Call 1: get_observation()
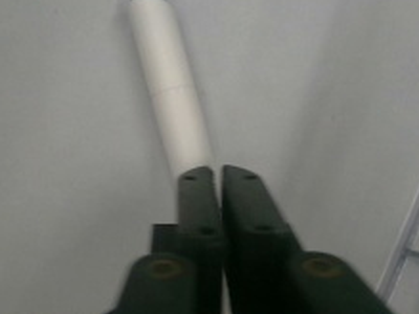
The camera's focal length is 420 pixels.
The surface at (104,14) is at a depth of 121 millimetres.
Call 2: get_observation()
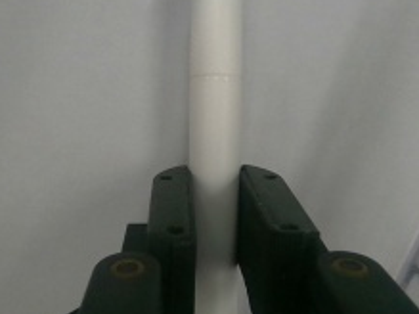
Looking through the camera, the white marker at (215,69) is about 91 millimetres away.
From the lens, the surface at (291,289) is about 74 millimetres away.
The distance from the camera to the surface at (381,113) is 131 millimetres.
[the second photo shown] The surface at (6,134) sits 104 millimetres from the camera.
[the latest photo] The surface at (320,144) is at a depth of 126 millimetres.
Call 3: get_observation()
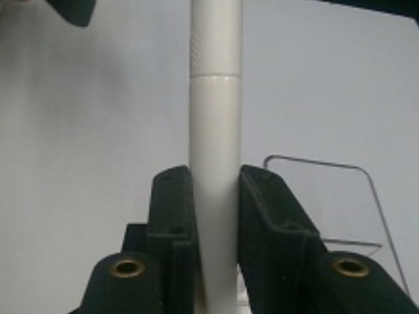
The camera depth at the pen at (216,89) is 95 millimetres.
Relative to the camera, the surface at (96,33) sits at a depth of 388 millimetres.
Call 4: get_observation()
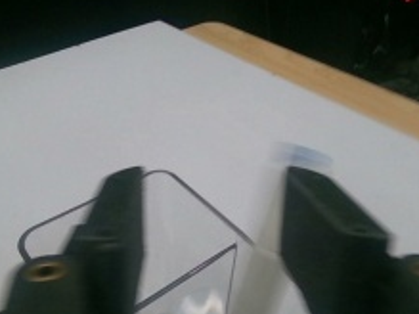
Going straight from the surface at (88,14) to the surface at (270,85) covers 438 millimetres.
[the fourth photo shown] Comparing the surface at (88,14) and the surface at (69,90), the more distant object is the surface at (88,14).
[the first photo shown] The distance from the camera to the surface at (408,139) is 140 millimetres.
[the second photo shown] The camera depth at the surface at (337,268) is 69 millimetres.
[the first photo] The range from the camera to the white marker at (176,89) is 115 millimetres.
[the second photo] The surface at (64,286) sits 107 millimetres from the camera.
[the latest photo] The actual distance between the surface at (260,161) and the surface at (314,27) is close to 1464 millimetres.
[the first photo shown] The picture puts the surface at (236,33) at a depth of 129 millimetres.
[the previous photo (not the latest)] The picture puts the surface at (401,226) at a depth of 360 millimetres.
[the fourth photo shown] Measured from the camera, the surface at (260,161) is 338 millimetres away.
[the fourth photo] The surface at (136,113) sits 385 millimetres from the camera.
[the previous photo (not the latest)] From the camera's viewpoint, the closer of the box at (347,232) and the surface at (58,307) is the surface at (58,307).
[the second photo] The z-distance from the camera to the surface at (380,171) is 131 millimetres.
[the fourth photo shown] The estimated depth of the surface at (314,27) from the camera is 1666 millimetres.
